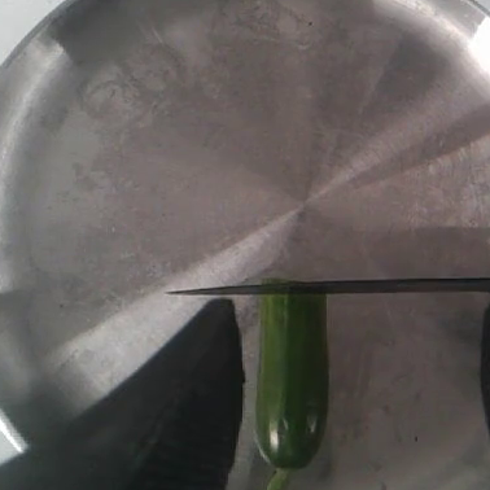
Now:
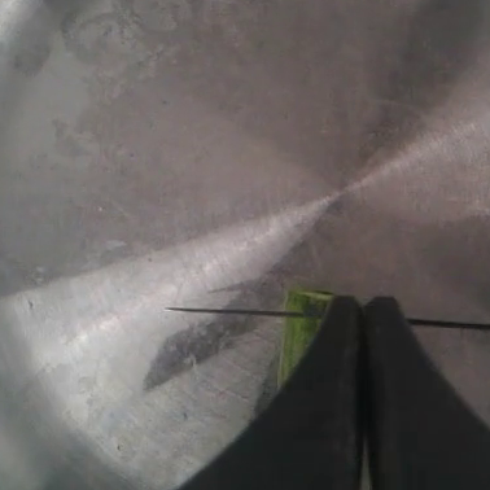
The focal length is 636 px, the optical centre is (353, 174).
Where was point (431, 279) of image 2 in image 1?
[381, 267]
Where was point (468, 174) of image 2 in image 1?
[407, 183]
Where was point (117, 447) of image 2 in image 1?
hidden
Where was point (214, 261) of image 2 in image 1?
[205, 264]
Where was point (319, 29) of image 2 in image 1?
[279, 80]
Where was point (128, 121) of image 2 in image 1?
[132, 160]
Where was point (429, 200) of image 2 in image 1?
[377, 205]
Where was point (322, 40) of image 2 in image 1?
[282, 88]
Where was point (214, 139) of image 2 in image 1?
[200, 169]
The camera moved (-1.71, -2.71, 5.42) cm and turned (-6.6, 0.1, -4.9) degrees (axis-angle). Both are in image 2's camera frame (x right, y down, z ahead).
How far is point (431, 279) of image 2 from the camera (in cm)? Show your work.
Same point in image 1: (381, 267)
Lens distortion: small
With the camera's turn undone = (381, 267) rotated by (6.6, -0.1, 4.9) degrees = (375, 195)
Parallax in y = 195 - 279 = -84 px
Pixels from centre = 195 - 174 = 21 px
Depth = (focal length × move down - pixels from centre × move ahead) / parallax = (636 × (-2.71) - 21 × 5.42) / (-84) = (-1723.56 - 113.82) / (-84) = -1837.38 / (-84) = 21.9 cm
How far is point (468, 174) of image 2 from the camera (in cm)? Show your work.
Same point in image 1: (407, 183)
Lens distortion: small
With the camera's turn undone = (407, 183) rotated by (6.6, -0.1, 4.9) degrees = (408, 114)
Parallax in x = 408 - 468 = -60 px
Pixels from centre = 408 - 353 = 55 px
Depth = (focal length × move right - pixels from centre × move ahead) / parallax = (636 × (-1.71) - 55 × 5.42) / (-60) = (-1087.56 - 298.1) / (-60) = -1385.66 / (-60) = 23.1 cm
